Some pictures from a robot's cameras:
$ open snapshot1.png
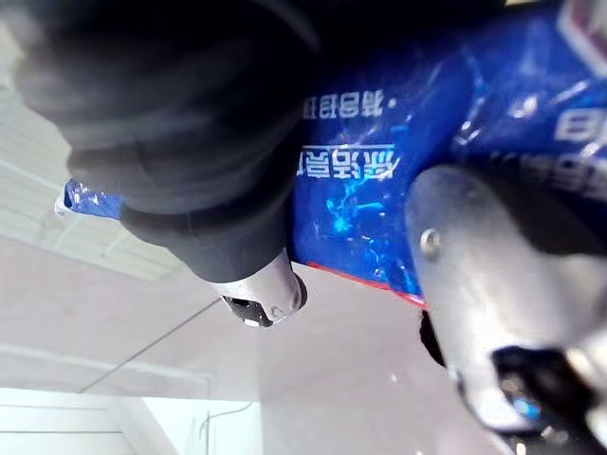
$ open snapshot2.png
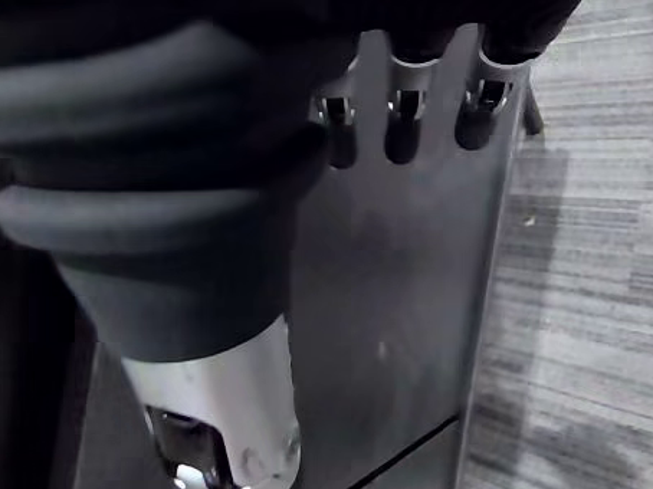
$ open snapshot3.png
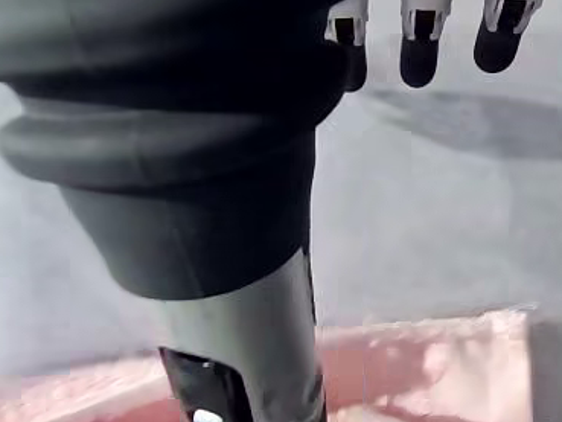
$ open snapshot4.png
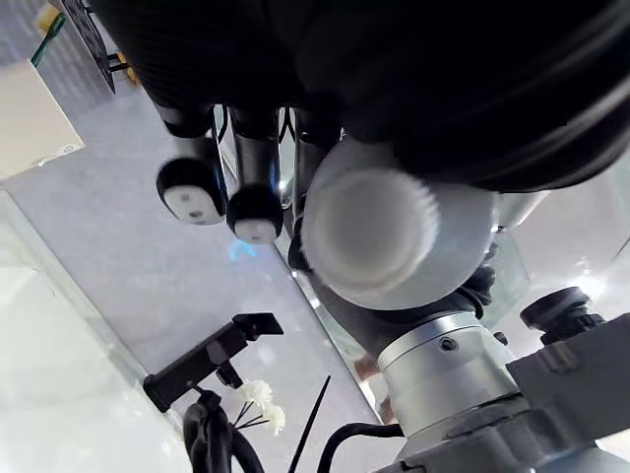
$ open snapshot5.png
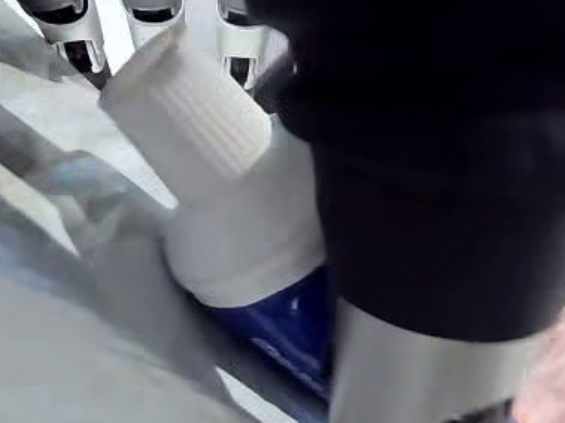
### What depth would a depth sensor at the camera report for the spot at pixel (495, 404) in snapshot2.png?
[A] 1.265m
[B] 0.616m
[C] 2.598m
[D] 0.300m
[B]

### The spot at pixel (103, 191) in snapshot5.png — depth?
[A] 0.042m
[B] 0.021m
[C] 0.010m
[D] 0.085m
[D]

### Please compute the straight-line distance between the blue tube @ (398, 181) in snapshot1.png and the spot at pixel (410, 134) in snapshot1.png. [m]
0.011m

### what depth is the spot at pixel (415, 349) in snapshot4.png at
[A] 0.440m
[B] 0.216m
[B]

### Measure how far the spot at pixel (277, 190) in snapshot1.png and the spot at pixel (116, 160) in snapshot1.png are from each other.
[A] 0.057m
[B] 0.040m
[B]

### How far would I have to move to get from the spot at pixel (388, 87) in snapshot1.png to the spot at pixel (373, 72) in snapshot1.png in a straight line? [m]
0.005m

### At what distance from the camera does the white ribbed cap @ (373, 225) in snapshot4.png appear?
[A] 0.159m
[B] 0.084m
[B]

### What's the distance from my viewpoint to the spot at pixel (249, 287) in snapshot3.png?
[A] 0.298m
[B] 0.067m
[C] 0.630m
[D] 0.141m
[B]

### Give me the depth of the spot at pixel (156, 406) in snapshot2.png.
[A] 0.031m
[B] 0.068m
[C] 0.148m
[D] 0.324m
[B]

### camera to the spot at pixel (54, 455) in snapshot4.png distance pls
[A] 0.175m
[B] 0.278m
[B]

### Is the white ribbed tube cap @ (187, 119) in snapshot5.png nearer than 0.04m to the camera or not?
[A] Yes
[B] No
[B]

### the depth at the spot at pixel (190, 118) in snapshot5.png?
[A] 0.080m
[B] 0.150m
[A]

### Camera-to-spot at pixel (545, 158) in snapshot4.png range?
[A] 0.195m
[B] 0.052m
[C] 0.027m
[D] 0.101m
[B]

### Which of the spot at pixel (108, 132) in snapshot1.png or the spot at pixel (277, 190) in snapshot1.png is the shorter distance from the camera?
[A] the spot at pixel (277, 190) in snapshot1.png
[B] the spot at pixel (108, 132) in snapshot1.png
[B]

